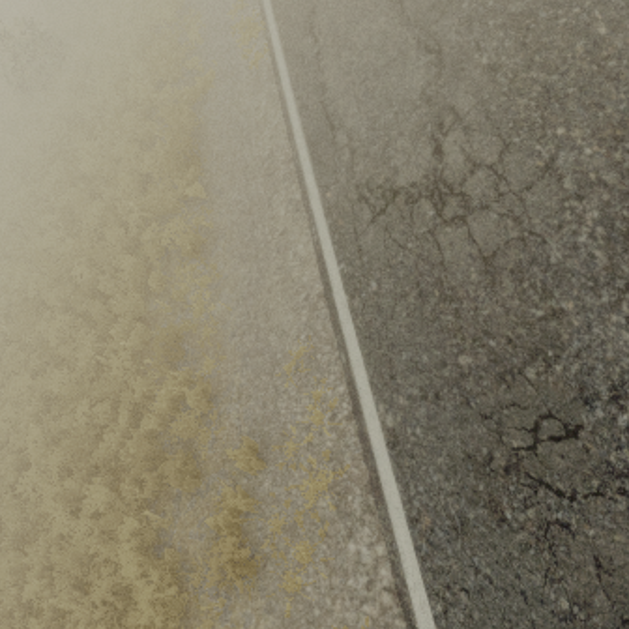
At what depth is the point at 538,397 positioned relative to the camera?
5.89 metres

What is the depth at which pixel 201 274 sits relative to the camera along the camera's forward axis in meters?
9.96

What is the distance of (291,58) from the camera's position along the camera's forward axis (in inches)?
417

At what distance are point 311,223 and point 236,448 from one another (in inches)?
129

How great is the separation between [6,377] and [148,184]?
5214 millimetres

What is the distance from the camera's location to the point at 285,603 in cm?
687

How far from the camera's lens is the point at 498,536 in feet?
18.7

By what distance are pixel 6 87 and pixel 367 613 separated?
2372cm

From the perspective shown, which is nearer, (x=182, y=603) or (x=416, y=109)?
(x=182, y=603)

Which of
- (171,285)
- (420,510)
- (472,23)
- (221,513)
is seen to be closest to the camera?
(420,510)

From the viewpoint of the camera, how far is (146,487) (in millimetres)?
8365

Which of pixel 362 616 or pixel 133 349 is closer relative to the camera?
pixel 362 616

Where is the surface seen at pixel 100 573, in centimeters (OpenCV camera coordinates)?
(-303, 354, 856)

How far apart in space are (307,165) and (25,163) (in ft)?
39.2

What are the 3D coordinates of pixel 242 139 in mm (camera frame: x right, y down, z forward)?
(-1380, -3314, 10819)

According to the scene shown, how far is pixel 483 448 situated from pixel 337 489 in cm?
178

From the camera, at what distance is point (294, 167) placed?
31.2 feet

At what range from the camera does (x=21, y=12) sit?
25.3 meters

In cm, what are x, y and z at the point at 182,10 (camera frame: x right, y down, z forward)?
(-357, -823, 1495)

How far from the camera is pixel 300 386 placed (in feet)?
25.7

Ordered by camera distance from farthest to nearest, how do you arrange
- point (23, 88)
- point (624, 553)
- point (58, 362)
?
point (23, 88)
point (58, 362)
point (624, 553)

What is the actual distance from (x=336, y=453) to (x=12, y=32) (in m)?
19.4
